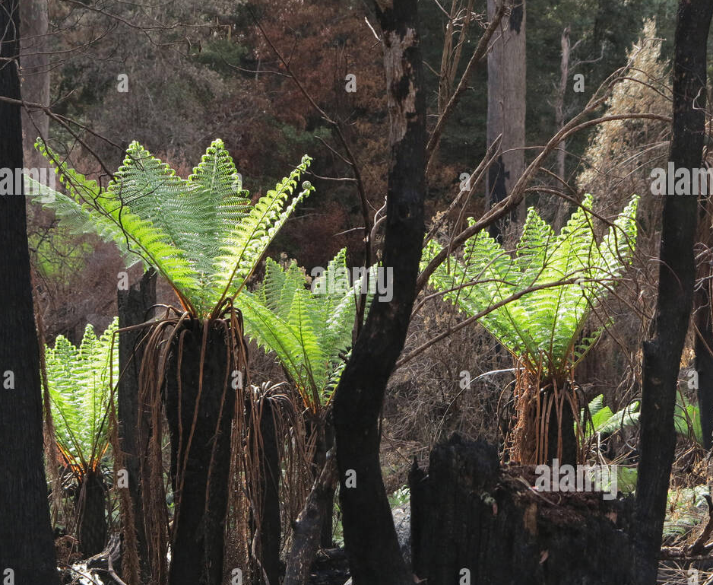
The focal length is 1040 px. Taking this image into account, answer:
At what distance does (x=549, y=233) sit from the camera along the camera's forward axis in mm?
5815

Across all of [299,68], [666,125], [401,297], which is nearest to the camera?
[401,297]

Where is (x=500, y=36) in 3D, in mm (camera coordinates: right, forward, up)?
(455, 3294, 806)

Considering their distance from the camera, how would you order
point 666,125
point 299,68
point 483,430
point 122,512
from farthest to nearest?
point 299,68, point 666,125, point 483,430, point 122,512

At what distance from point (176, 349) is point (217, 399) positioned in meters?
0.25

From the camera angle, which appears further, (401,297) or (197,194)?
(197,194)

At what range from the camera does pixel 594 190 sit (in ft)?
33.9

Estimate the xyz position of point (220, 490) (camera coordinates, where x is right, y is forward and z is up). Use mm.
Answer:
(-517, 3905, -749)

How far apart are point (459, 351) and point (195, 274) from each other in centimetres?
480

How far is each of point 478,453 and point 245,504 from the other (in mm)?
1371

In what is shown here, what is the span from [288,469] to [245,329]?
0.84 m

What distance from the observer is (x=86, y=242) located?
12.5 meters

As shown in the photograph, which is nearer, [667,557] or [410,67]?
[410,67]

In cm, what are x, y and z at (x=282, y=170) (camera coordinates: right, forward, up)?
(-137, 1920, 226)

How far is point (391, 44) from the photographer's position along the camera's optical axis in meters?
2.73

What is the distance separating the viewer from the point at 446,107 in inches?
120

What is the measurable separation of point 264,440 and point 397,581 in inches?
74.8

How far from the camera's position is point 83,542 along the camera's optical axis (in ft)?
18.2

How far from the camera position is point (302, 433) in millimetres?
4349

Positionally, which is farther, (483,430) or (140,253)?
(483,430)

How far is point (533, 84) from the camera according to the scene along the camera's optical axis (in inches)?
822

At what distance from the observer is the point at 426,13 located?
19372 mm

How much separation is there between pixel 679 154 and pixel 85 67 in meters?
17.1
